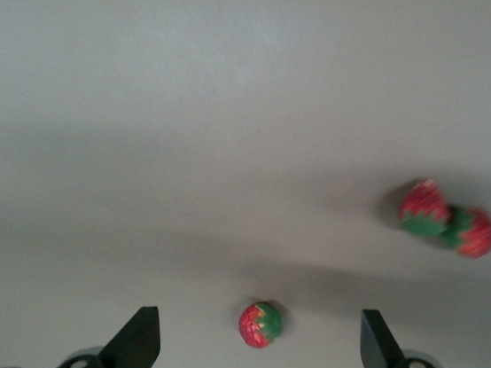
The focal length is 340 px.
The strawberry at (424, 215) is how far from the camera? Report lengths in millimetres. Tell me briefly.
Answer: The camera is separated from the strawberry at (424, 215) by 210 millimetres.
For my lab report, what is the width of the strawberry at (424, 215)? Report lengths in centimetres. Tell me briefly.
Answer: The strawberry at (424, 215) has a width of 3.0 centimetres.
